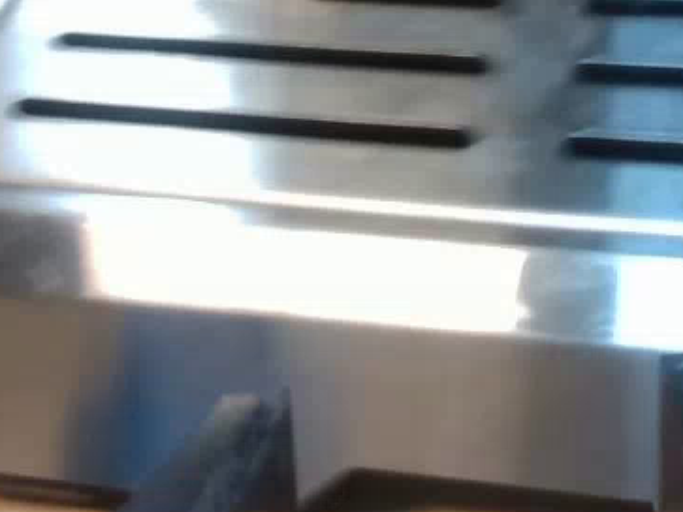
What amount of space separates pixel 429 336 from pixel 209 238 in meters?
0.032

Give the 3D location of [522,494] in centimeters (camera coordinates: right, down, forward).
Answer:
(2.8, 3.7, 17.8)

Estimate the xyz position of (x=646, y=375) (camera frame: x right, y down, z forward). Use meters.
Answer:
(0.036, 0.014, 0.133)

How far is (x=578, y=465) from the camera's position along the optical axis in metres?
0.148

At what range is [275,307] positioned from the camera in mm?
144

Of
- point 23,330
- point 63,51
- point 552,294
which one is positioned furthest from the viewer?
point 63,51

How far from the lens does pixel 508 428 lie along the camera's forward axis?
0.146 meters

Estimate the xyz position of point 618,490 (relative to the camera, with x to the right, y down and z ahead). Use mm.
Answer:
(36, 31, 149)

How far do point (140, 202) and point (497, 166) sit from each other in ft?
0.155

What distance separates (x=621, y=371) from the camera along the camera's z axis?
13.4 cm

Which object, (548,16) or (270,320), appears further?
(548,16)

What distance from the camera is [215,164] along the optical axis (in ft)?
0.515

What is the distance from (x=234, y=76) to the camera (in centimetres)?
16.9

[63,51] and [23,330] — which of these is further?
[63,51]

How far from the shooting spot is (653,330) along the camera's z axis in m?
0.131

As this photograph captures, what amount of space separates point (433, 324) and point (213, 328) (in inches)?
1.13

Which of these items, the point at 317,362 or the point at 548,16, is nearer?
the point at 317,362

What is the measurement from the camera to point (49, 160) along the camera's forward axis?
6.38 inches

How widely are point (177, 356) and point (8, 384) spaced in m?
0.028

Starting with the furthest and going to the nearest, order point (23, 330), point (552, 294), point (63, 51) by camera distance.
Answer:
point (63, 51) → point (23, 330) → point (552, 294)

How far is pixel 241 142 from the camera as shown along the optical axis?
0.160 metres

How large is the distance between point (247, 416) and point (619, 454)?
0.183ft
